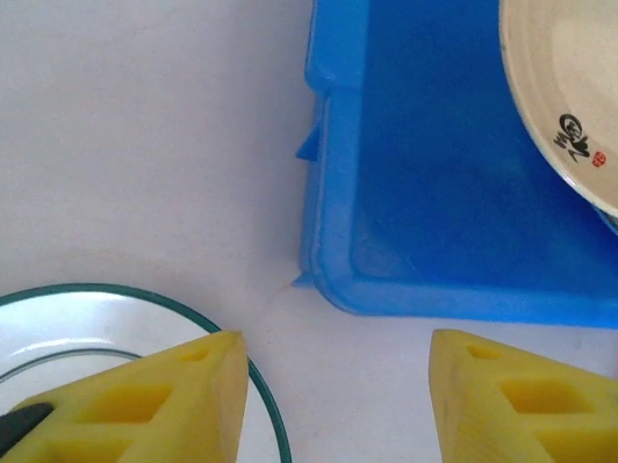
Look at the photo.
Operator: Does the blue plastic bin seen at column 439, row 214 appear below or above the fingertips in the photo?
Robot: above
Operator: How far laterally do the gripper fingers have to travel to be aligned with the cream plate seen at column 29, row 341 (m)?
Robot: left: 0.127 m
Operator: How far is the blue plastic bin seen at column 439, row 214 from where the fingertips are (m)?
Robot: 0.180 m
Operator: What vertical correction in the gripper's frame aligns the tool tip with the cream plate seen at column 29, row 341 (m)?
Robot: down: 0.069 m
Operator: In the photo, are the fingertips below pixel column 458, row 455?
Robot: no
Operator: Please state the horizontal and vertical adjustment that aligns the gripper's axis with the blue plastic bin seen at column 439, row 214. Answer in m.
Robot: right: 0.060 m / down: 0.057 m
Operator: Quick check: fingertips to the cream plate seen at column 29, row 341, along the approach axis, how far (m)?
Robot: 0.071 m
